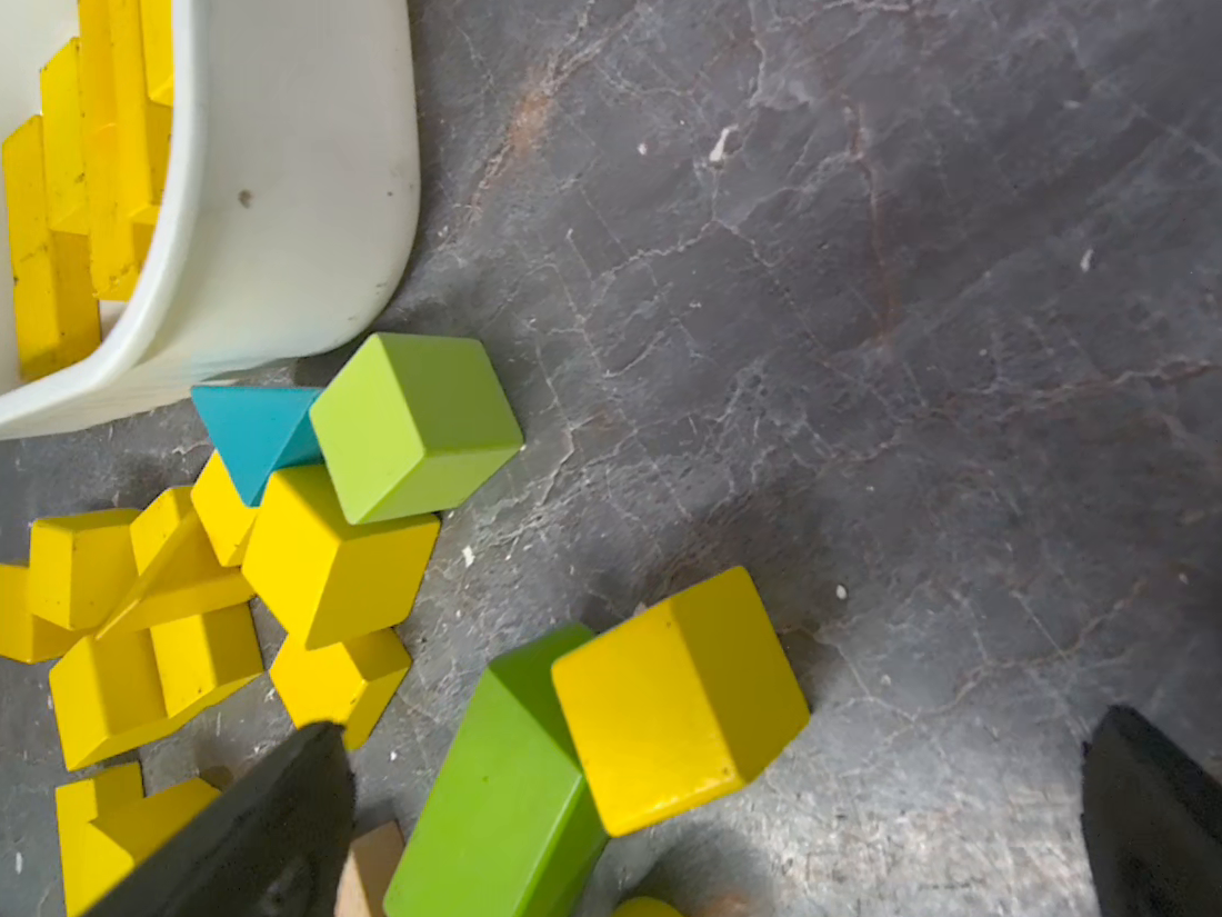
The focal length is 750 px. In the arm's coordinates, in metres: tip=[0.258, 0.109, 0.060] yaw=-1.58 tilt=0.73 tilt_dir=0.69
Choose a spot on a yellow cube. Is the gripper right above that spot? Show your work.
Yellow cube: at (679, 696)
Going straight down, the gripper lands at: (850, 664)
Offset right in the picture ≈ -0.019 m
Offset up in the picture ≈ 0.000 m
Picture right, in the arm's axes = (cos(yaw), sin(yaw)) = (cos(-1.58), sin(-1.58)) = (-0.009, -1.000)
Picture up, in the arm's axes = (-sin(yaw), cos(yaw)) = (1.000, -0.009)
Move = offset right × picture right + offset up × picture up = -0.019 × (-0.009, -1.000) + 0.000 × (1.000, -0.009) = (0.000, 0.019) m
Target = tip + move = (0.258, 0.109) + (0.000, 0.019) = (0.258, 0.128) m
Length of the move = √(0.000² + 0.019²) = 0.019 m
Lined up (within 0.02 m)? 0.019 < 0.02, so yes
